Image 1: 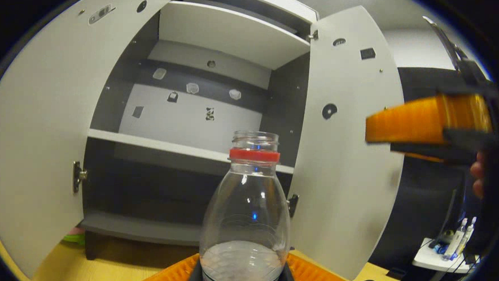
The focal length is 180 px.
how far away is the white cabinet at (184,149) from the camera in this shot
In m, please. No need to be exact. I'd say 0.31 m.
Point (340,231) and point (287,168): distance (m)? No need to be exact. Just about 0.21 m.
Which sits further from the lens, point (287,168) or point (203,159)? Point (203,159), it's more distant.
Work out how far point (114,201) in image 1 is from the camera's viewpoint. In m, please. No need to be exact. It's about 0.35 m away.
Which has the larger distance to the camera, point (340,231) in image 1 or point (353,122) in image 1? It's point (353,122) in image 1.
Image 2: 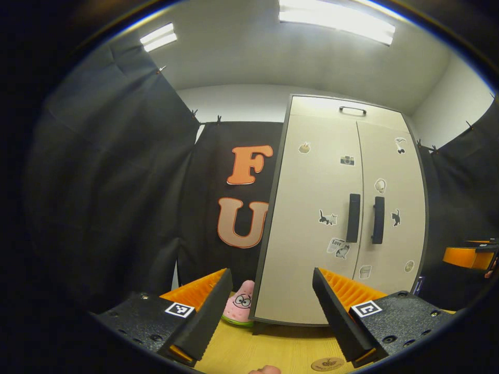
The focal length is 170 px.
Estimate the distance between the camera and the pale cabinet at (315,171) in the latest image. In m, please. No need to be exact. About 0.50 m from the camera.
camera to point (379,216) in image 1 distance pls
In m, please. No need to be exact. Maybe 0.22 m.
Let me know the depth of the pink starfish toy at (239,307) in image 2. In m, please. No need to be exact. Approximately 0.50 m.
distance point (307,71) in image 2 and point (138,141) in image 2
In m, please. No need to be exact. 1.70 m
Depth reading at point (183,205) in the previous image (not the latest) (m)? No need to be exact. Its depth is about 0.49 m.
